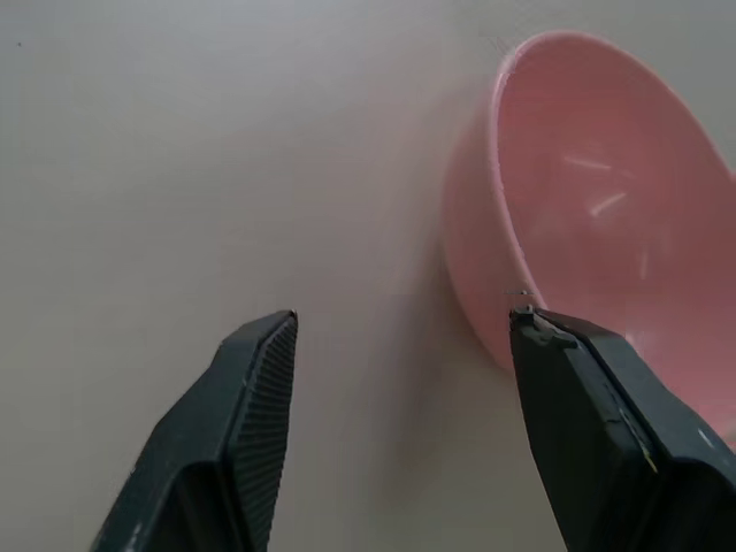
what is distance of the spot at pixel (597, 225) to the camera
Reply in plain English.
Depth: 20.5 cm.

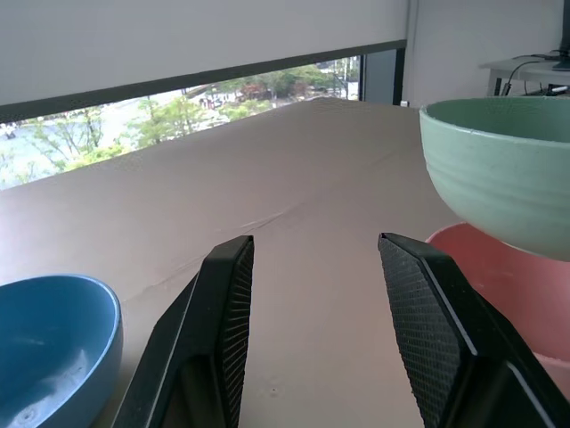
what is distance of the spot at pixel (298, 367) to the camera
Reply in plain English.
Depth: 22.3 cm.

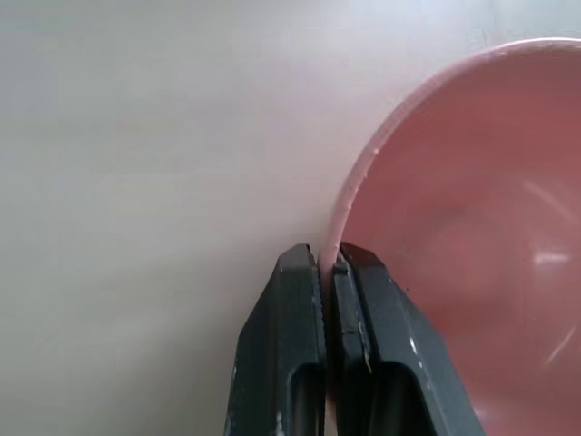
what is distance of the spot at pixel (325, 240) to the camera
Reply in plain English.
Depth: 8.0 cm.

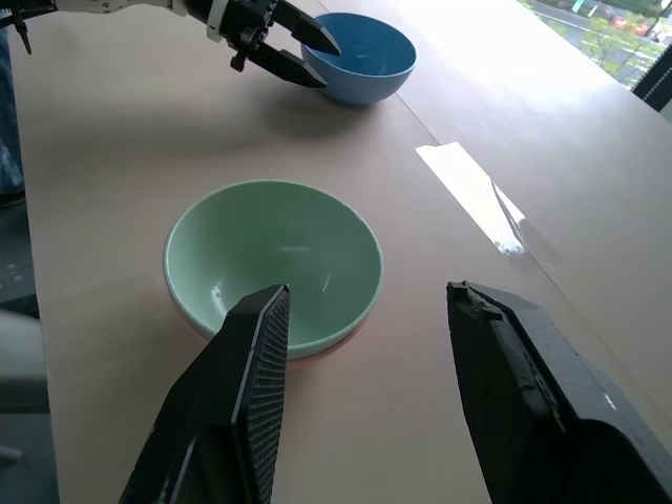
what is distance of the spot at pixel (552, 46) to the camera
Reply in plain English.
Depth: 67.0 cm.

